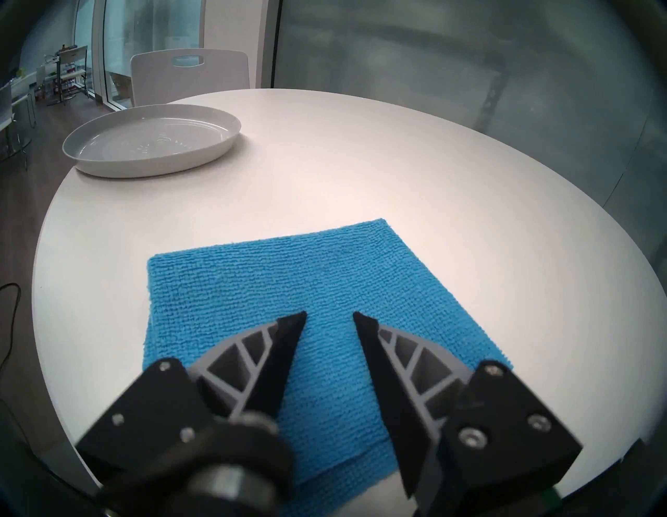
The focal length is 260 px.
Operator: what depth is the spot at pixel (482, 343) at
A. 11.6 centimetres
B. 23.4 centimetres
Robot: A
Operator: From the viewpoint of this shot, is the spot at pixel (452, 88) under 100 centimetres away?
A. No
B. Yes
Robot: B
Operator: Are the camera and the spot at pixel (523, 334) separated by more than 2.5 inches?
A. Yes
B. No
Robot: A
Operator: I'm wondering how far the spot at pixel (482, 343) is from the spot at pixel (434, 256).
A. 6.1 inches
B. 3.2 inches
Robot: B
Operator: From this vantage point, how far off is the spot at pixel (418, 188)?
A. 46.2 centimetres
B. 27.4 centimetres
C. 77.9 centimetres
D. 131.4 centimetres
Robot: B
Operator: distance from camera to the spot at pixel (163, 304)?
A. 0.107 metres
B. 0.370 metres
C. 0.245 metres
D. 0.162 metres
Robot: A
